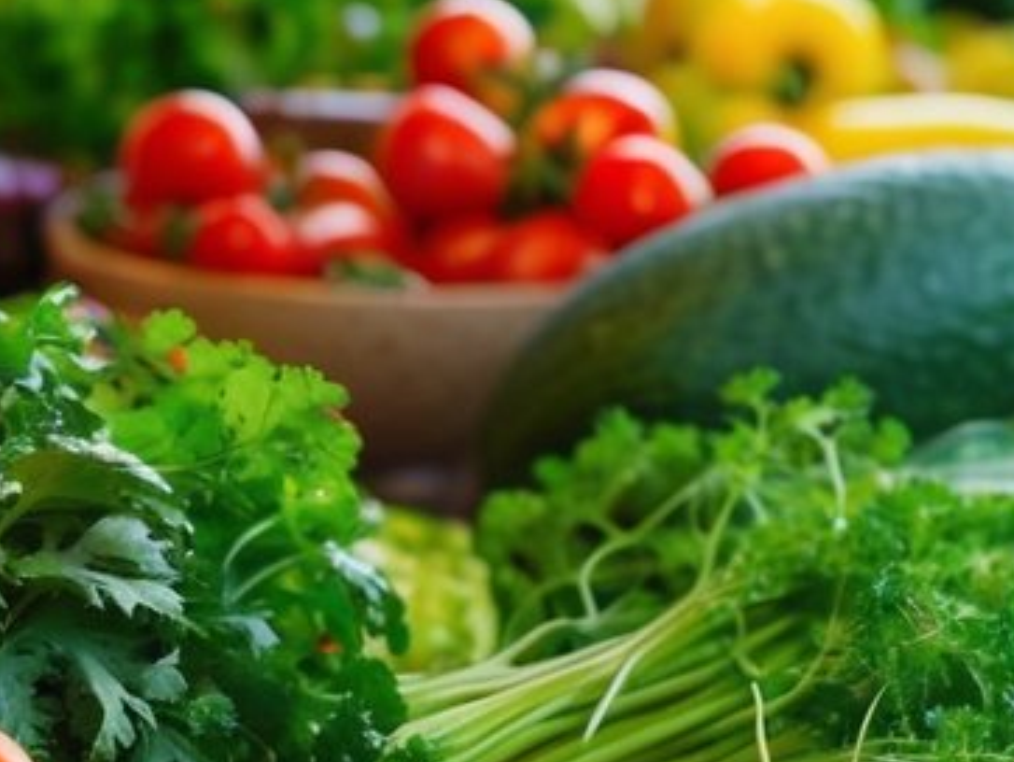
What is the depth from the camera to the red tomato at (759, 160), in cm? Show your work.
Edges: (705, 173), (819, 144)
Physical size across the view ≈ 5.7 cm
Size in the image = √((819 − 705)² + (173 − 144)²) = 118 px
Focal length ≈ 4260 px
Depth = focal length × physical size ÷ size in the image = 4260 × 5.7 ÷ 118 = 205.8 cm
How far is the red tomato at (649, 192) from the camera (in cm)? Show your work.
Edges: (575, 219), (688, 157)
Physical size across the view ≈ 6.2 cm
Size in the image = √((688 − 575)² + (219 − 157)²) = 129 px
Depth = focal length × physical size ÷ size in the image = 4260 × 6.2 ÷ 129 = 204.7 cm
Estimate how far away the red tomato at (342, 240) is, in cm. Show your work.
Edges: (299, 242), (392, 242)
Physical size across the view ≈ 4.5 cm
Size in the image = 392 − 299 = 93 px
Depth = focal length × physical size ÷ size in the image = 4260 × 4.5 ÷ 93 = 206.1 cm
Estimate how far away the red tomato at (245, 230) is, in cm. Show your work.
Edges: (187, 241), (299, 241)
Physical size across the view ≈ 5.3 cm
Size in the image = 299 − 187 = 112 px
Depth = focal length × physical size ÷ size in the image = 4260 × 5.3 ÷ 112 = 201.6 cm
